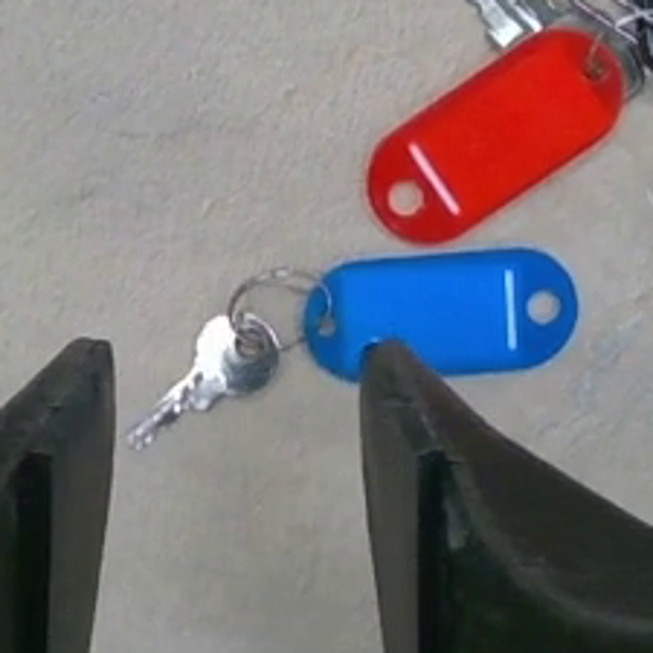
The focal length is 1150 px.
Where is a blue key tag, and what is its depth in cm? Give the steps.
Position in the image: (480, 309)
Edges: (302, 326), (574, 303)
Span in the image = √((574 − 302)² + (326 − 303)²) = 273 px
True span ≈ 4.9 cm
Depth = focal length × true span ÷ span in the image = 1150 × 4.9 ÷ 273 = 20.6 cm
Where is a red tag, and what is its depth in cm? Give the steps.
Position in the image: (538, 105)
Edges: (378, 217), (609, 56)
Span in the image = √((609 − 378)² + (217 − 56)²) = 282 px
True span ≈ 4.8 cm
Depth = focal length × true span ÷ span in the image = 1150 × 4.8 ÷ 282 = 19.6 cm
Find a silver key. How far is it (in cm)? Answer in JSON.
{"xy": [236, 358], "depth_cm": 20.4}
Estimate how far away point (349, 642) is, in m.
0.211
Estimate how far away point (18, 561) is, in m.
0.087
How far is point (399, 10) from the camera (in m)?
0.199
